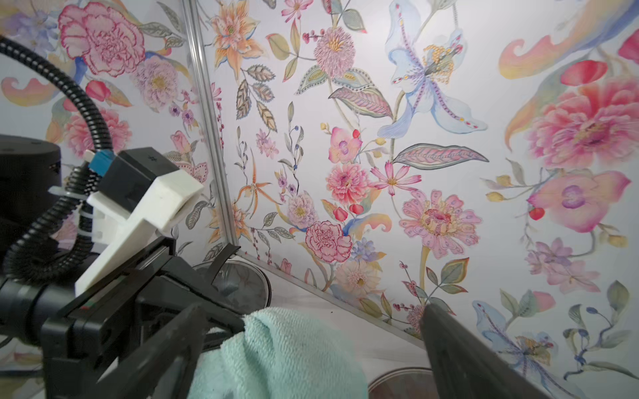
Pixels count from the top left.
[request] what correction lines the end effector up with the cloth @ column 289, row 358? horizontal and vertical
Use m. Use a full sentence.
[reply] Along its own axes, the gripper should go toward the cloth by 0.015 m left and 0.062 m down.
[request] How far does the hand have to reach forward to get level with the cloth, in m? Use a full sentence.
[reply] The axial distance from the jaws to the cloth is 0.019 m.
